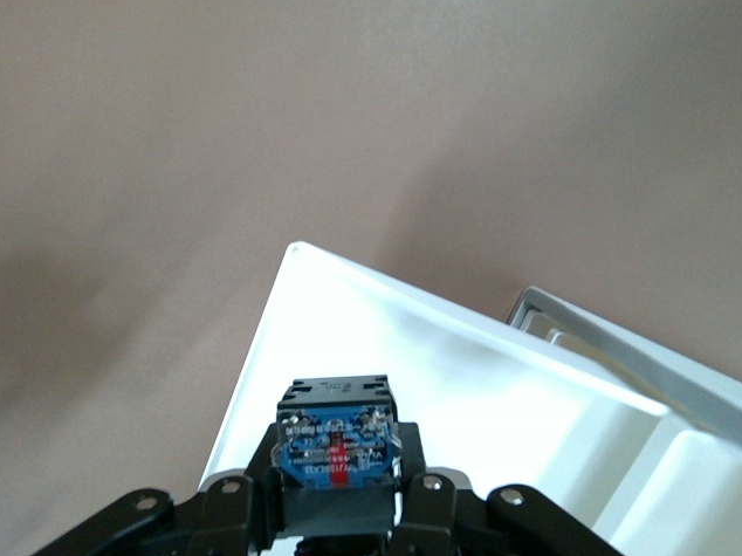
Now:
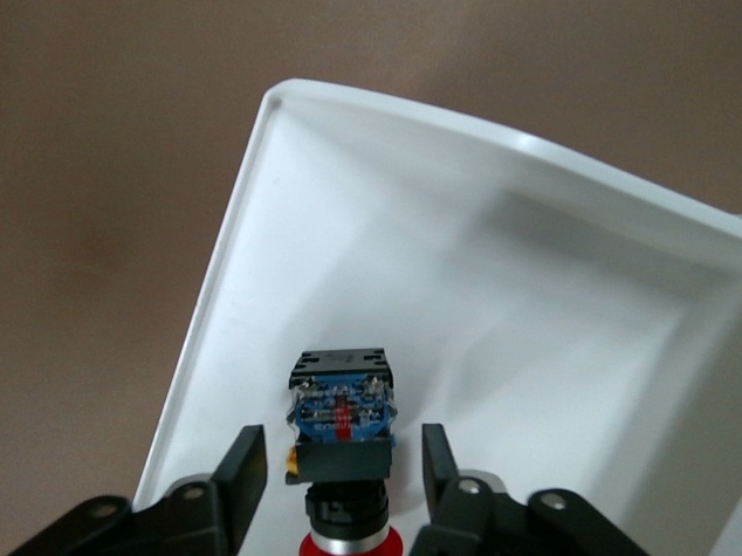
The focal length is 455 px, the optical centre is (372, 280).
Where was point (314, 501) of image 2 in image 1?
moved
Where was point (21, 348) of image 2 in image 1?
[94, 367]
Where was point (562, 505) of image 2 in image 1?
on the gripper
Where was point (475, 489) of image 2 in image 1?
on the gripper
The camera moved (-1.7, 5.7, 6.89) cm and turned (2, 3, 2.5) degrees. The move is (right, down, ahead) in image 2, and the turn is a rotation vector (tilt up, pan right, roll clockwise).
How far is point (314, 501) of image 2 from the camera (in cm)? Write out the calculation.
In image 1: it moved, so can't triangulate
Depth ≈ 15.6 cm
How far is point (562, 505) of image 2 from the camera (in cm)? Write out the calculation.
In image 1: it moves with the camera, so can't triangulate
Depth ≈ 10.3 cm
